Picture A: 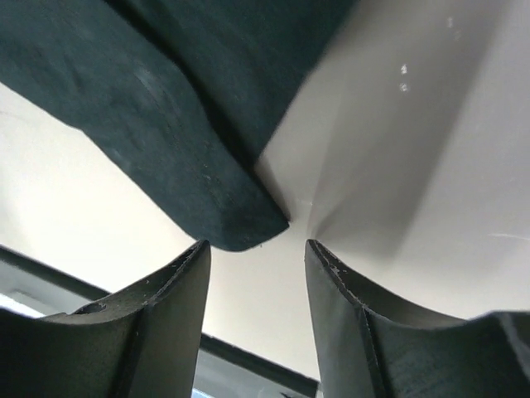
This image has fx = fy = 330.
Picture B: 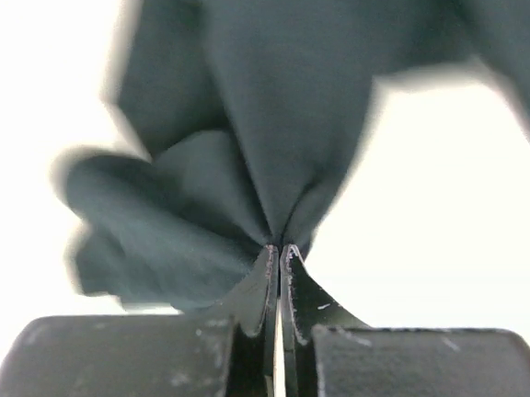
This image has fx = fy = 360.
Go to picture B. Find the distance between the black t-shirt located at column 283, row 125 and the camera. Approximately 218 mm.
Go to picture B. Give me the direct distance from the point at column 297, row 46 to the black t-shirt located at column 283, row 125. Approximately 44 mm.
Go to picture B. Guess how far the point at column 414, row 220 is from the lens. Approximately 253 mm.
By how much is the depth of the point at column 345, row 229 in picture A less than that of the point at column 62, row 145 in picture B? 137 mm.
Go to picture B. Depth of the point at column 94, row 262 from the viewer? Approximately 308 mm.
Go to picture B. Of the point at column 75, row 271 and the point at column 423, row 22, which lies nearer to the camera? The point at column 423, row 22.
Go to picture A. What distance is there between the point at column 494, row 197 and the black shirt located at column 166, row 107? Approximately 123 mm.
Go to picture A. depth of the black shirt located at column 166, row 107 Approximately 128 mm.
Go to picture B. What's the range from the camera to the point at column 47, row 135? Approximately 277 mm.
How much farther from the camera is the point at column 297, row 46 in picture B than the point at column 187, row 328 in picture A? 103 mm.
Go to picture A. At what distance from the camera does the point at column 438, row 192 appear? Approximately 114 mm.
